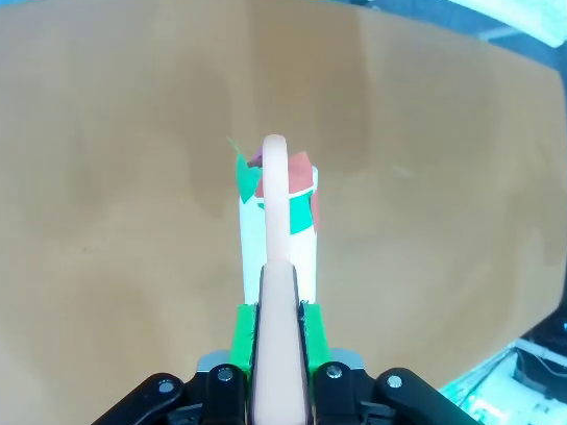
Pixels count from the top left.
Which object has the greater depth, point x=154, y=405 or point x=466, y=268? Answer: Point x=466, y=268 is the more distant one.
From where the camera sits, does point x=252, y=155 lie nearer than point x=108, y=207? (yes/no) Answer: No
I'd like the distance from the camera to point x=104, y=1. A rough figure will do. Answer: Depth: 30 centimeters.
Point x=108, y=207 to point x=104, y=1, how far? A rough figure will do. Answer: About 21 centimeters.
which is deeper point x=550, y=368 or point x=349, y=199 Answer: Point x=550, y=368 lies farther out.
